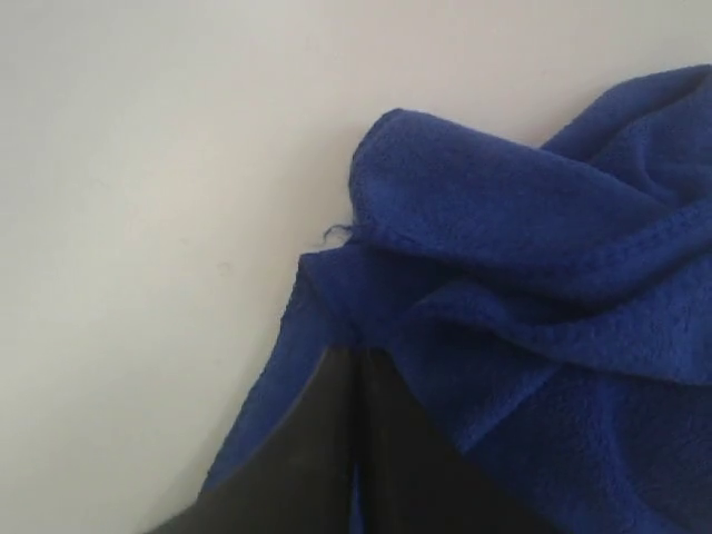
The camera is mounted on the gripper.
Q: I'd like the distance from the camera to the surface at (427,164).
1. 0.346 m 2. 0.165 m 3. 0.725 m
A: 2
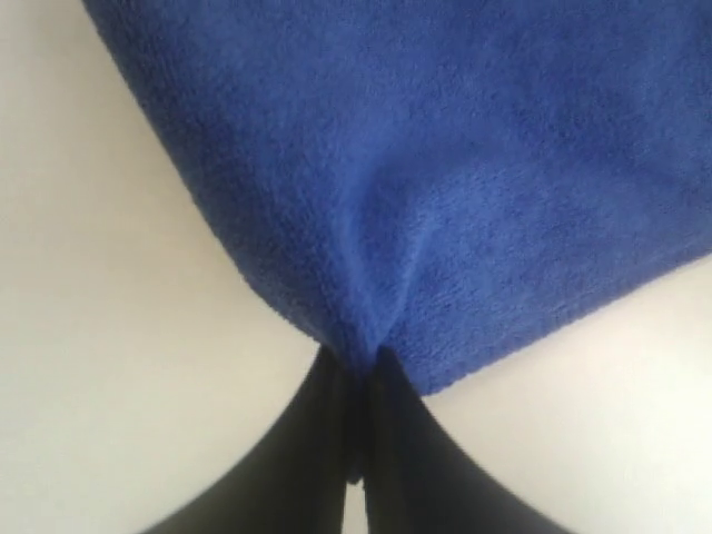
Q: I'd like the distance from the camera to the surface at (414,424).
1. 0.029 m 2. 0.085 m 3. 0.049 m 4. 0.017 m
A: 2
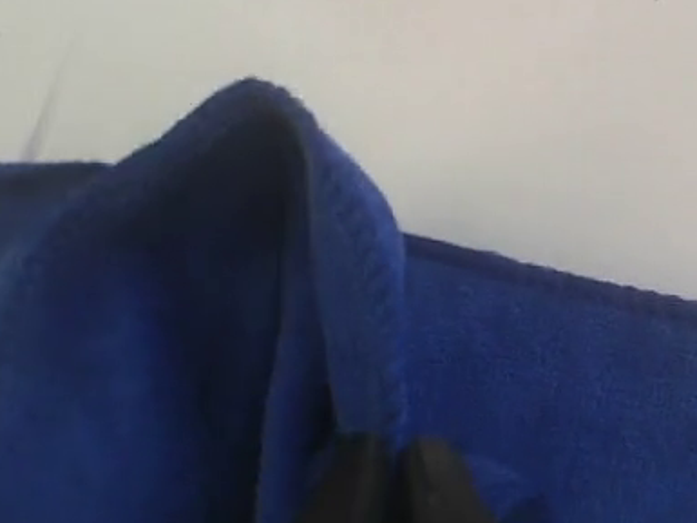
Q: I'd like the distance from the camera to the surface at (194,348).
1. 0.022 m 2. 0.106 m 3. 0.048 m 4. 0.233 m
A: 4
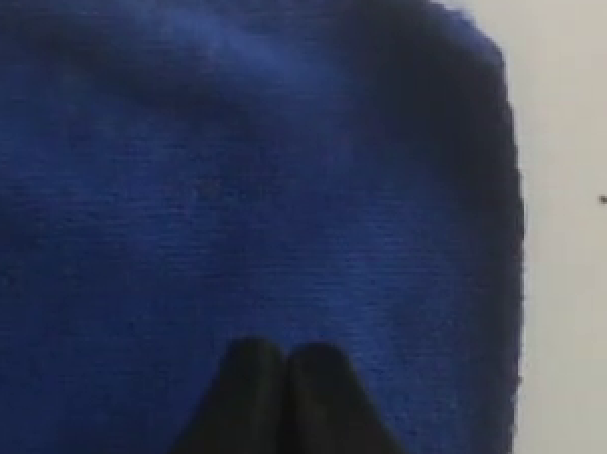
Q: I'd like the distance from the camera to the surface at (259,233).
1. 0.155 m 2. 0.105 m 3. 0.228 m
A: 1
